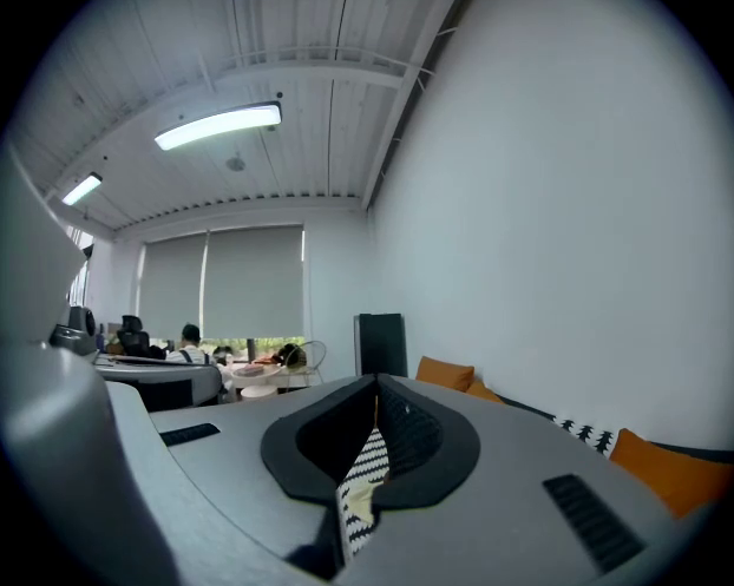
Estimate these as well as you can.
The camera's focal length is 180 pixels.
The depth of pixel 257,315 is 240 cm.
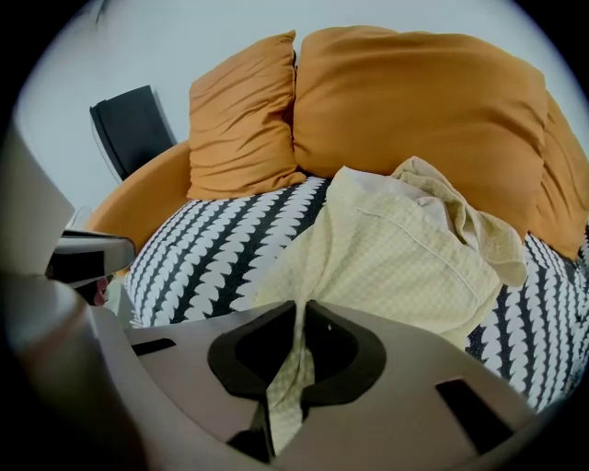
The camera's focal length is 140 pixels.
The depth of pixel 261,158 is 25 cm.
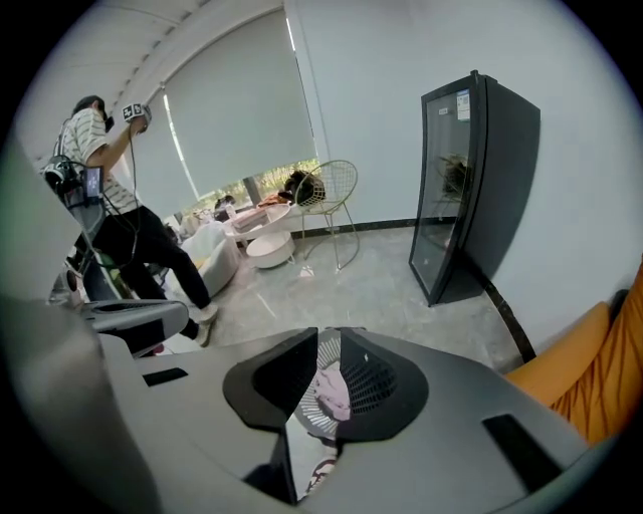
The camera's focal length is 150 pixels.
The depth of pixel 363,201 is 137 cm.
